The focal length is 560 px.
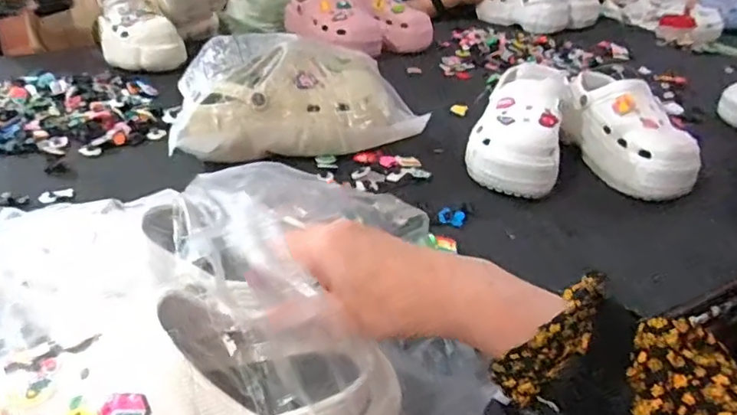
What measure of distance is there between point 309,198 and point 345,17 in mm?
781

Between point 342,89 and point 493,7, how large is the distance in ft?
3.129

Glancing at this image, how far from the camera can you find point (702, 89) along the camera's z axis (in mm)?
1254

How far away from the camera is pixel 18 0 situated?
103.2 centimetres

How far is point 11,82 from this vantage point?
0.869 meters

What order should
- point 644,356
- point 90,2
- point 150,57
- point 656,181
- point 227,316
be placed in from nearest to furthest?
1. point 644,356
2. point 227,316
3. point 656,181
4. point 150,57
5. point 90,2

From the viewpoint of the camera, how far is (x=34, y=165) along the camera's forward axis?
0.685 meters

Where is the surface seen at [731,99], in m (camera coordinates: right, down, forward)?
(0.618, -0.184, 0.951)

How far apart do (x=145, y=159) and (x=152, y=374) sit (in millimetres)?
478

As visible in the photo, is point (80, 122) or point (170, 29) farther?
point (170, 29)

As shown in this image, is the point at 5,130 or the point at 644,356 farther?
the point at 5,130

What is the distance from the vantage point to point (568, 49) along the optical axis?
4.172ft

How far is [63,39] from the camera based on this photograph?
1102 millimetres

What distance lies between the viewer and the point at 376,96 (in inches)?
29.95

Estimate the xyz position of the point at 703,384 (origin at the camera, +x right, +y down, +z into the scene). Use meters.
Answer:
(0.161, 0.085, 0.269)

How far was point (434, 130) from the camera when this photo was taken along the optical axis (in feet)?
2.872

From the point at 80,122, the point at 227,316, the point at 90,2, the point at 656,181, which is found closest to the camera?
the point at 227,316

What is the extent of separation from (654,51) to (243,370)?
1.415 m

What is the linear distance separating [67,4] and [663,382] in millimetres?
1160

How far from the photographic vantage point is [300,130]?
0.721 metres

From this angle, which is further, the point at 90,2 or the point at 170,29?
the point at 90,2

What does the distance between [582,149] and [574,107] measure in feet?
0.205

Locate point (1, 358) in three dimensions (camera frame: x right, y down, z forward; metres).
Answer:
(-0.209, 0.086, 0.319)
